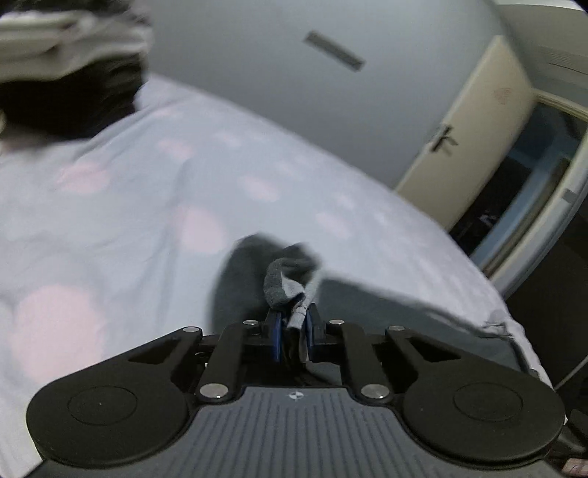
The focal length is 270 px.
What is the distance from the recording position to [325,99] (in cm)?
163.5

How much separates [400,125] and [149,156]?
188.6 cm

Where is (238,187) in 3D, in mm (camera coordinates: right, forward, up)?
(-84, 390, 86)

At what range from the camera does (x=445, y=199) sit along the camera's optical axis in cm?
209.2

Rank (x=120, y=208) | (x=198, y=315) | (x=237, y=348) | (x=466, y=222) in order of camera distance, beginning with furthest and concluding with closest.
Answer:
(x=466, y=222), (x=120, y=208), (x=198, y=315), (x=237, y=348)

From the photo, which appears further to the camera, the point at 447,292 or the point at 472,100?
the point at 472,100

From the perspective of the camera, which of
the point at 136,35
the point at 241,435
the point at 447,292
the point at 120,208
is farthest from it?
the point at 447,292

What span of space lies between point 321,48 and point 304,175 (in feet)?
4.592

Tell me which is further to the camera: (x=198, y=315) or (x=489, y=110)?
(x=489, y=110)

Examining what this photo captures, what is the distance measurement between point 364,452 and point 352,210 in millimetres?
589

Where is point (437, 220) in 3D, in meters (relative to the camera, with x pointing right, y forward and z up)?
(1.263, 2.215, 0.232)

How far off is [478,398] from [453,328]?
437 mm

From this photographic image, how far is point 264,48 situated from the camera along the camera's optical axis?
4.573 ft

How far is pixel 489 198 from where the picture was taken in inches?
123.58

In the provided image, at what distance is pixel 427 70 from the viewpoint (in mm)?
1505

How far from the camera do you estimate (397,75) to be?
155.3 cm

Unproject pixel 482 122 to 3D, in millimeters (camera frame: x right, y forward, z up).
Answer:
(1532, 1692, 1011)

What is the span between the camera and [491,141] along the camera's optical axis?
5.902ft

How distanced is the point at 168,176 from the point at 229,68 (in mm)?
1552

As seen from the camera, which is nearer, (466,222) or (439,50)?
(439,50)

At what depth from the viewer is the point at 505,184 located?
9.348ft

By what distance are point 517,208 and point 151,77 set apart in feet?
11.779

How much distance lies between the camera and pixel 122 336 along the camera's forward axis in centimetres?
14.5
